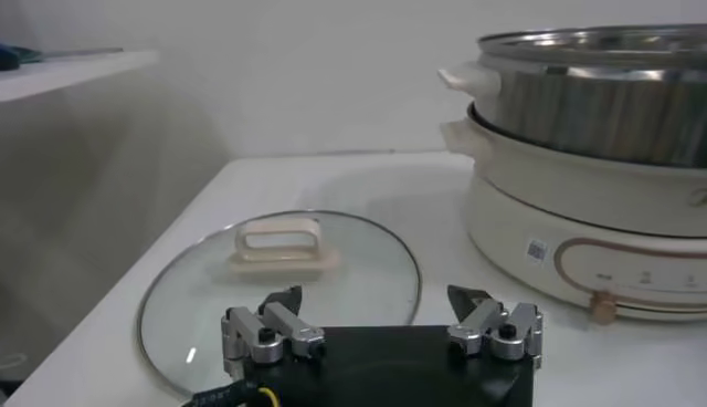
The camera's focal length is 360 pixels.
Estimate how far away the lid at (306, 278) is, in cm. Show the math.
Actual size: about 28.5 cm
Edge pixels: (137, 335), (404, 246)
Size in pixels = sqrt((404 - 137)^2 + (335 - 246)^2) = 281 px
Depth = focal length * actual size / size in pixels = 360 * 28.5 / 281 = 36.5 cm
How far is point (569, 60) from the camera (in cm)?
25.1
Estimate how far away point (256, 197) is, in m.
0.571
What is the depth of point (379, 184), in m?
0.593
